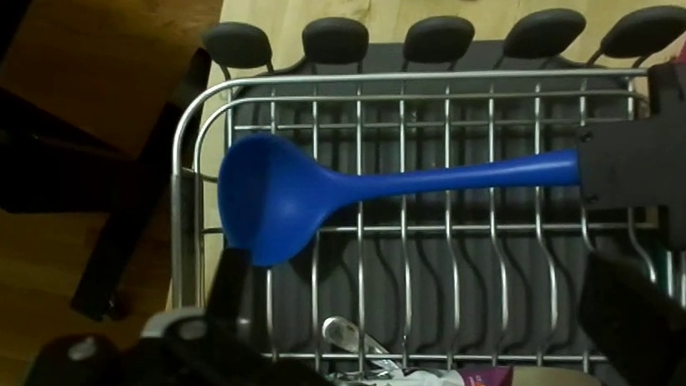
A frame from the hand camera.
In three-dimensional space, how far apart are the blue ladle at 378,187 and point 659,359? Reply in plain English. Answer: The distance is about 27.7 centimeters.
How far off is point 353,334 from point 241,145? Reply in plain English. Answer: Estimated: 16.6 centimeters.
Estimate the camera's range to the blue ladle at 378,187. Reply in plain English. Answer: The blue ladle at 378,187 sits about 40.2 centimeters away.
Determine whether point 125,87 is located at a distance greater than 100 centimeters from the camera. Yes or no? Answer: Yes
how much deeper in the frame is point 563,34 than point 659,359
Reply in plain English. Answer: It's 23.5 centimeters farther away.
